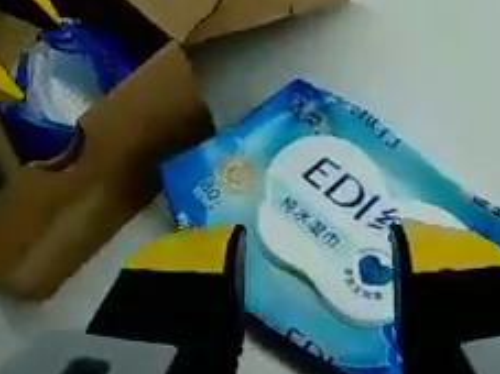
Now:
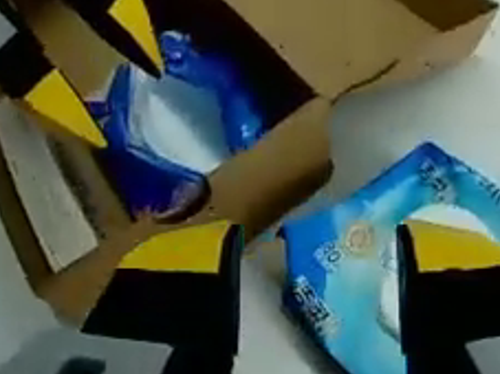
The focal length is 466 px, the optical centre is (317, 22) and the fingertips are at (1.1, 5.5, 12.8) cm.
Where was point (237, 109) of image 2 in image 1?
[118, 73]
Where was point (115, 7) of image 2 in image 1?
out of view
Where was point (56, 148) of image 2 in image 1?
out of view
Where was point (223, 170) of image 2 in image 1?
[91, 114]
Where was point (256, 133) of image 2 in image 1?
[122, 82]
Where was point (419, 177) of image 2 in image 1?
[291, 113]
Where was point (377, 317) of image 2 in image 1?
[262, 249]
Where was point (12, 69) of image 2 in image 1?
out of view
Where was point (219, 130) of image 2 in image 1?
[99, 91]
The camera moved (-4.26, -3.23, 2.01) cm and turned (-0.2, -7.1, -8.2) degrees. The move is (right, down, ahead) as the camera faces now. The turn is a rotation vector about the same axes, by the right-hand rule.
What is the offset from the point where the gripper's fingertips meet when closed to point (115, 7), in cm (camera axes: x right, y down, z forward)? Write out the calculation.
Match in image 1: out of view, so can't triangulate
Estimated depth ≈ 20.6 cm
Right of the camera ≈ -9.6 cm
Down from the camera ≈ -0.7 cm
Offset = (right, down, depth) - fingertips = (-9.6, -0.7, 20.6) - (1.1, 5.5, 12.8) = (-10.7, -6.2, 7.8) cm
Is that point where the fingertips would close? no
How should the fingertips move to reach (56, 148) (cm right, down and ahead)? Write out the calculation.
Match in image 1: out of view, so can't triangulate
Estimated depth ≈ 22.0 cm
Right of the camera ≈ -14.3 cm
Down from the camera ≈ 6.9 cm
Offset = (right, down, depth) - fingertips = (-14.3, 6.9, 22.0) - (1.1, 5.5, 12.8) = (-15.4, 1.4, 9.2) cm
Is that point where the fingertips would close? no
